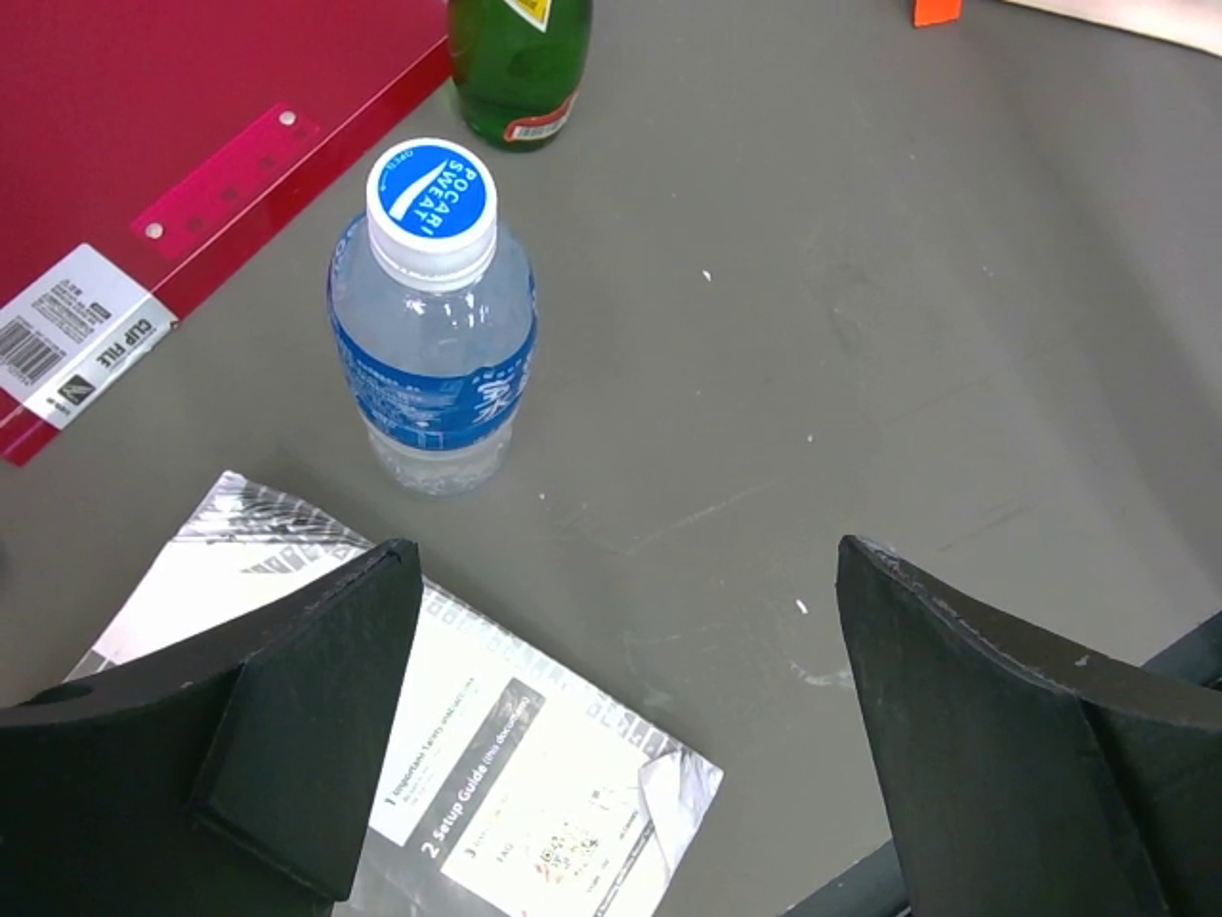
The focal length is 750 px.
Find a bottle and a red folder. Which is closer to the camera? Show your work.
Bottle: at (430, 281), depth ≈ 18.0 cm
Red folder: at (176, 128), depth ≈ 36.3 cm
Compare the depths: 18.0 < 36.3
Answer: bottle
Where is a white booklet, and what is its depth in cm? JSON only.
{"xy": [531, 801], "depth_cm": 32.0}
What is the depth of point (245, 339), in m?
0.357
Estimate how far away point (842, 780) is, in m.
0.362
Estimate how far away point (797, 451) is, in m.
0.399
